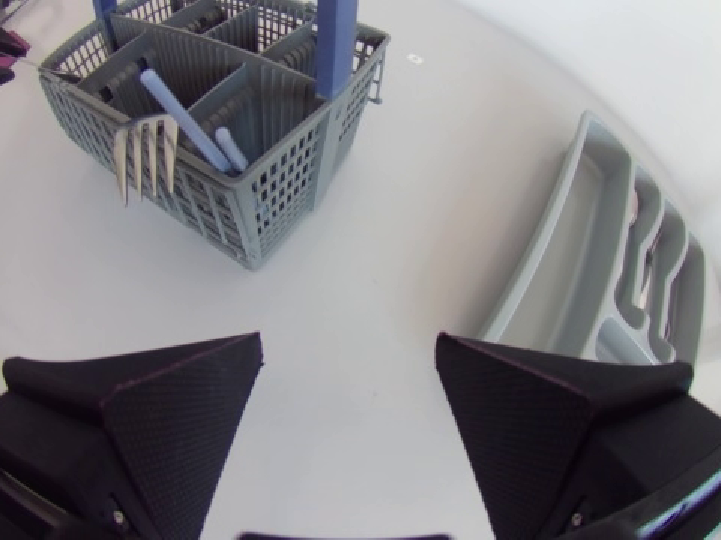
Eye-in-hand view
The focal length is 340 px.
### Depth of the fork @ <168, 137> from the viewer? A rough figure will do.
That's 12cm.

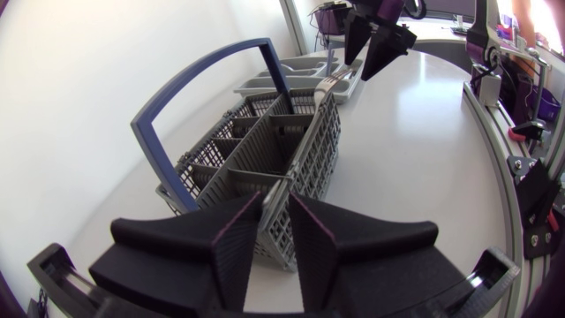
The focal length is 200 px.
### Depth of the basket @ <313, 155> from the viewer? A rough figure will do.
That's 21cm.

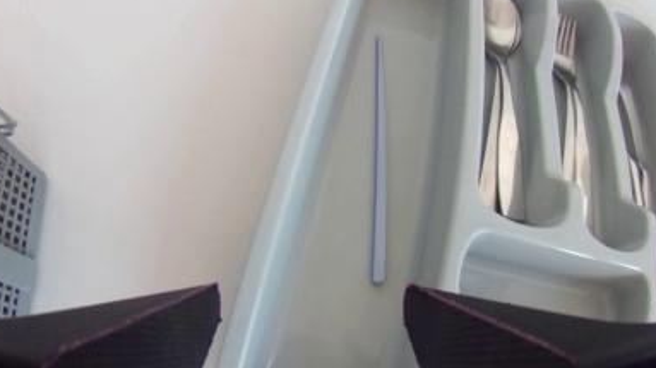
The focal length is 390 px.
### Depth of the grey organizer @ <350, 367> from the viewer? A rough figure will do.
That's 18cm.

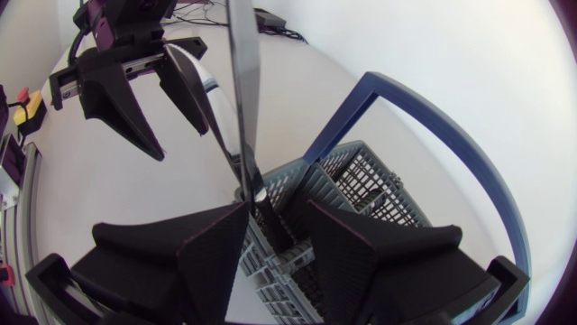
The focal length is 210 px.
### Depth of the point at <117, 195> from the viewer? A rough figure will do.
That's 20cm.

